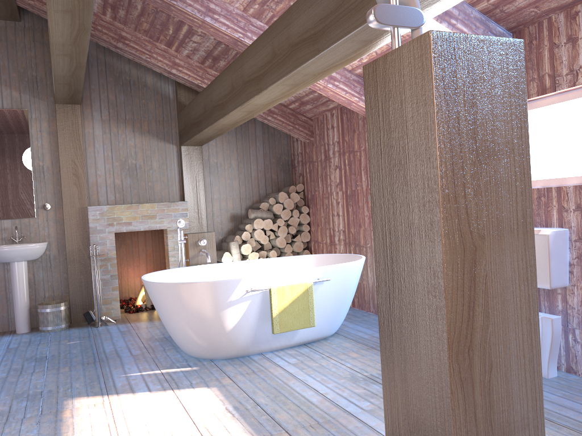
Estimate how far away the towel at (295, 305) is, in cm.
386.0
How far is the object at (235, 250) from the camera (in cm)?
606.7
